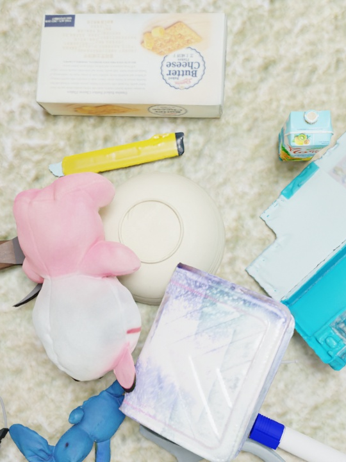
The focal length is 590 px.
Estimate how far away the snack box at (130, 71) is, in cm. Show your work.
Edge pixels: (38, 65), (224, 65)
Actual span ≈ 21.0 cm
Apparent span = 224 - 38 = 186 px
Depth = focal length · actual span / apparent span = 590 · 21.0 / 186 = 66.6 cm
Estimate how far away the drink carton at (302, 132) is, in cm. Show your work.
Edge pixels: (278, 135), (333, 134)
Actual span ≈ 5.5 cm
Apparent span = √((333 - 278)² + (135 - 134)²) = 55 px
Depth = focal length · actual span / apparent span = 590 · 5.5 / 55 = 59.0 cm
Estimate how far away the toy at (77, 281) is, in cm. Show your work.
Edge pixels: (85, 173), (125, 389)
Actual span ≈ 22.0 cm
Apparent span = √((125 - 85)² + (389 - 173)²) = 220 px
Depth = focal length · actual span / apparent span = 590 · 22.0 / 220 = 59.0 cm
